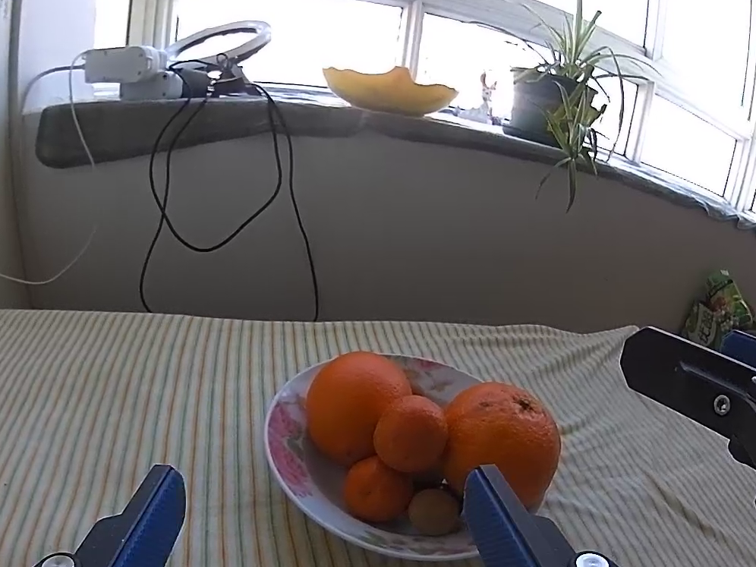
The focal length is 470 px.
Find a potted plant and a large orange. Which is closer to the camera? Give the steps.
Potted plant: pixel (555, 108), depth ~ 50.6 cm
Large orange: pixel (348, 396), depth ~ 25.6 cm
Depths: 25.6 < 50.6
Closer to the camera: large orange
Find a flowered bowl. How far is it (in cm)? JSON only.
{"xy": [310, 479], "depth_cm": 25.3}
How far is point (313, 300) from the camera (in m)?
0.646
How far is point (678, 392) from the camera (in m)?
0.096
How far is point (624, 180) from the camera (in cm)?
58.2
